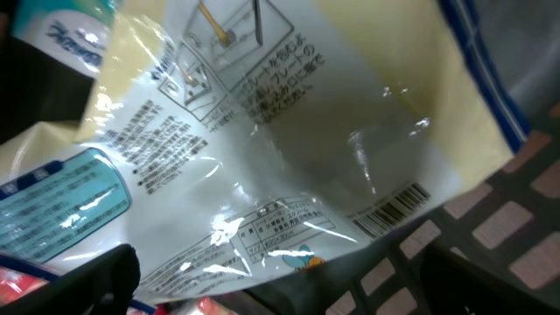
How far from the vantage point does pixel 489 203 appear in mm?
152

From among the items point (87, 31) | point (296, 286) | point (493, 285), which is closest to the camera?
point (493, 285)

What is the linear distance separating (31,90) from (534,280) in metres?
0.255

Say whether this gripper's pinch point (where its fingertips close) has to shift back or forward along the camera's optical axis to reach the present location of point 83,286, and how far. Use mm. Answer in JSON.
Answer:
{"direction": "back", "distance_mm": 26}

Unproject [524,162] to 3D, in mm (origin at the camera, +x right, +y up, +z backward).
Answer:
(129, -2, -148)

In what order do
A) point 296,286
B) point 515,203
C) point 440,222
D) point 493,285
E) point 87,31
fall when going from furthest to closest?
point 296,286 → point 440,222 → point 515,203 → point 87,31 → point 493,285

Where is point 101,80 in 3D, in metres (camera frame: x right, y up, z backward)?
(-0.077, 0.034, -0.121)

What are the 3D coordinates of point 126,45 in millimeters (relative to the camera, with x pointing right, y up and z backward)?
(-63, 46, -116)

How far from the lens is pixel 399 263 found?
176 millimetres

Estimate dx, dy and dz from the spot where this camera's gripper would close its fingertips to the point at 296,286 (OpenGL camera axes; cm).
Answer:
(1.3, -6.4, -11.9)

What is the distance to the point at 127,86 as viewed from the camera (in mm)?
120

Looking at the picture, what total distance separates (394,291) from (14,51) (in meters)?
0.233

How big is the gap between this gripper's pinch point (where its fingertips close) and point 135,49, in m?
0.100

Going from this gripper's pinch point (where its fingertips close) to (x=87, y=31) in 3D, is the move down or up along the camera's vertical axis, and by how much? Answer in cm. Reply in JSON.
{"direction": "up", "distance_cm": 8.5}

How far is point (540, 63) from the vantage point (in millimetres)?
149

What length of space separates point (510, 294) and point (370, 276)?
0.443ft

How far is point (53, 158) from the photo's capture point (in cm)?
12.5

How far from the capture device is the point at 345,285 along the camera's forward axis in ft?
0.654

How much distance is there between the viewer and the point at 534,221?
0.134 metres

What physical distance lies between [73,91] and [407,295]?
21.5cm

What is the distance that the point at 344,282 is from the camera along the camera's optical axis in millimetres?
201

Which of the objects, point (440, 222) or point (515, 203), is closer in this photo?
point (515, 203)

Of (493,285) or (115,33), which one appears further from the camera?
(115,33)

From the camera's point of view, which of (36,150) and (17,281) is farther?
(17,281)

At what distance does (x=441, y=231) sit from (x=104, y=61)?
0.637 ft

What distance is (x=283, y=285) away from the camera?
214 millimetres
